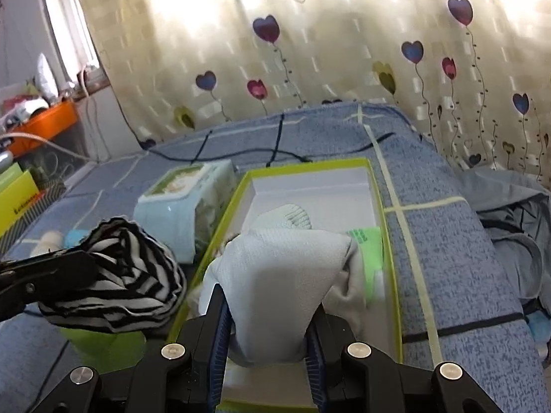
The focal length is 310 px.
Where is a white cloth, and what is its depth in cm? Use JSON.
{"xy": [277, 275], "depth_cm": 9.7}
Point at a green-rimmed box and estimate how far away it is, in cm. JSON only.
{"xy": [338, 192], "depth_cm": 35.6}
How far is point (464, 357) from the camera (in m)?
0.153
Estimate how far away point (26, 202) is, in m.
0.615
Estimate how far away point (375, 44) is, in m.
0.528
